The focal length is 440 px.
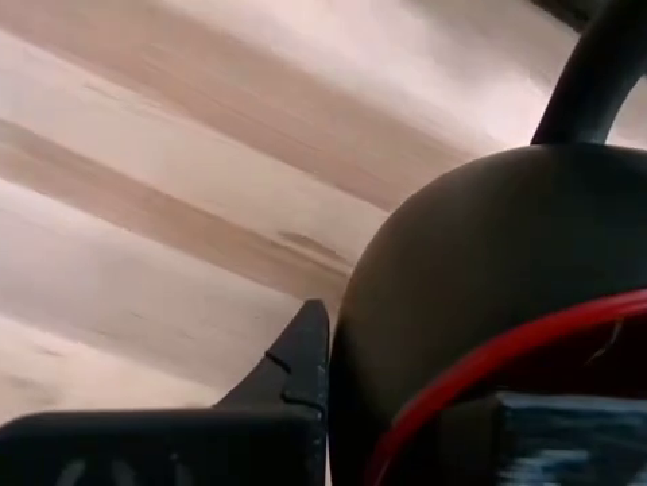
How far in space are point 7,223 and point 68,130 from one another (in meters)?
0.039

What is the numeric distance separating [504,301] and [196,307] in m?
0.126

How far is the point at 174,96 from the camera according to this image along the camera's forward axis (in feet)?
0.505

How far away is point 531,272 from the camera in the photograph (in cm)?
6.4

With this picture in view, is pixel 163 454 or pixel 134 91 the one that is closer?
pixel 163 454

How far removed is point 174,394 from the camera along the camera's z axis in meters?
0.165

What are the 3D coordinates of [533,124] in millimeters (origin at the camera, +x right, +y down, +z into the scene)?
(87, -49, 187)

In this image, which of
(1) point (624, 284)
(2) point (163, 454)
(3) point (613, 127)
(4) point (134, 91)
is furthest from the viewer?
(3) point (613, 127)

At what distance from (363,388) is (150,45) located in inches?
5.43

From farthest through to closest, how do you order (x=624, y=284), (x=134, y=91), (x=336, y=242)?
(x=336, y=242), (x=134, y=91), (x=624, y=284)

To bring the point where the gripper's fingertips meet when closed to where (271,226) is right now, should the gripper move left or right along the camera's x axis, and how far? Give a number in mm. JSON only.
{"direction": "left", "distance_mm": 25}

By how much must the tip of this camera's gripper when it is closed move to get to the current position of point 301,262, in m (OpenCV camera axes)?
(-0.014, -0.011, 0.061)

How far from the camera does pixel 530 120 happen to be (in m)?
0.187

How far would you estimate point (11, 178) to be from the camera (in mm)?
144

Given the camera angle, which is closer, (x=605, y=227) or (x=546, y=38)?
(x=605, y=227)

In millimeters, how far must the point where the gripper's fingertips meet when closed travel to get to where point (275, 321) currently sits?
67

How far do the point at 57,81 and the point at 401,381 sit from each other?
150 millimetres

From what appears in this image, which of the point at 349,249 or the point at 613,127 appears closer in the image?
the point at 349,249

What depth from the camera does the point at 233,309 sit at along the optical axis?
16.7 centimetres

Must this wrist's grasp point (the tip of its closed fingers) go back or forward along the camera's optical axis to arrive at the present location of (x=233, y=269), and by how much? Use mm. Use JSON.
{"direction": "forward", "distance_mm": 56}

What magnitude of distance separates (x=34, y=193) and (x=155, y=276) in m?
0.050

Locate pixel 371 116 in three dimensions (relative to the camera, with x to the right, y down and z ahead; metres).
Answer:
(0.018, -0.049, 0.171)

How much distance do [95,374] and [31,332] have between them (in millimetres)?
27

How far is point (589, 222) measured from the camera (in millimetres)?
68

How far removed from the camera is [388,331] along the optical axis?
0.075 meters

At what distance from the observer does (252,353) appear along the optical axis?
170mm

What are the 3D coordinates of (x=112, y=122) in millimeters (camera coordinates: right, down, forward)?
(-74, -42, 150)
